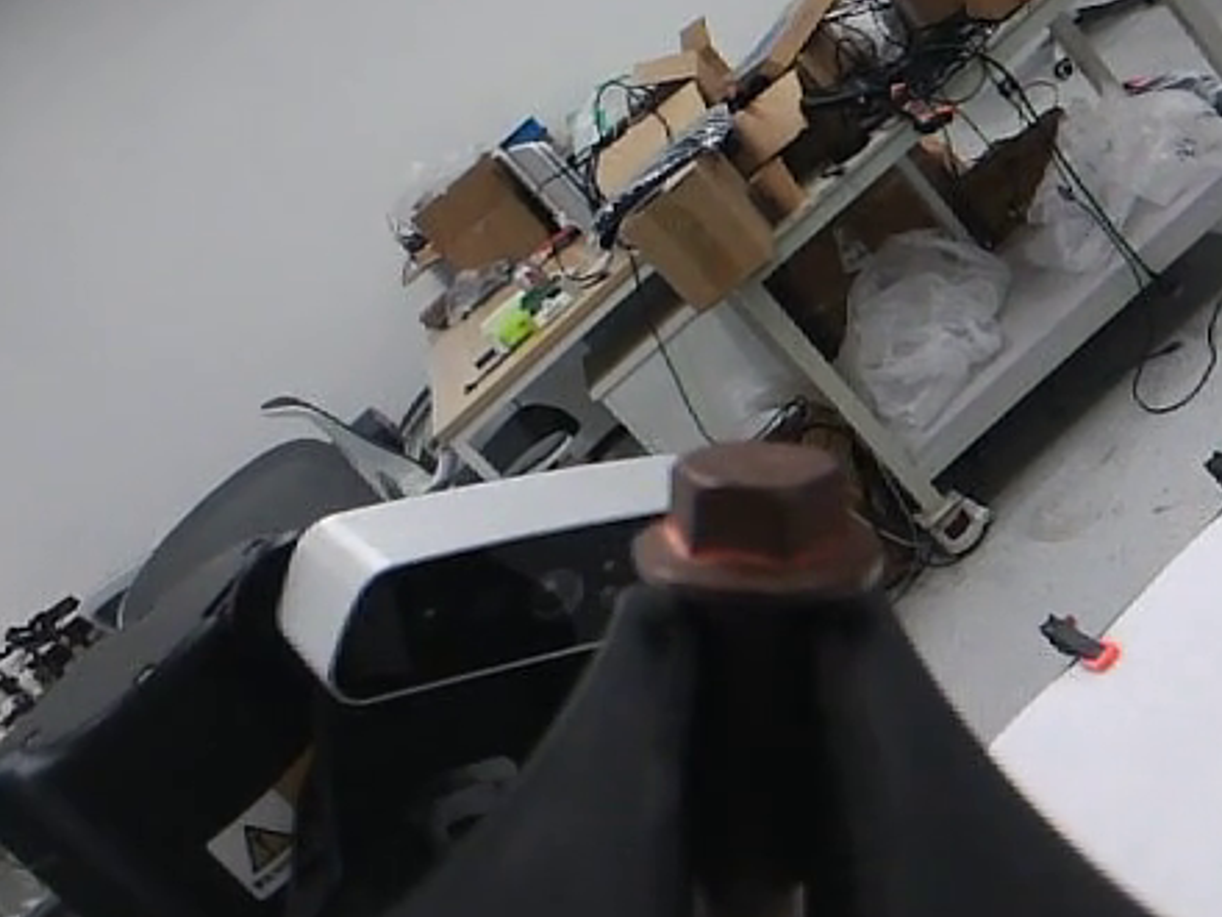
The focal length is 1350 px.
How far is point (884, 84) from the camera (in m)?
2.703
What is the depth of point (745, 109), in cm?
273.3
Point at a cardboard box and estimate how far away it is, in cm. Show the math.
Pixel: (706, 237)
Edge pixels: (664, 190), (751, 276)
Apparent size = √((751 − 664)² + (276 − 190)²) = 122 px
True size ≈ 22.1 cm
Depth = focal length × true size / apparent size = 1350 × 22.1 / 122 = 244.5 cm
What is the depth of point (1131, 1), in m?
4.076
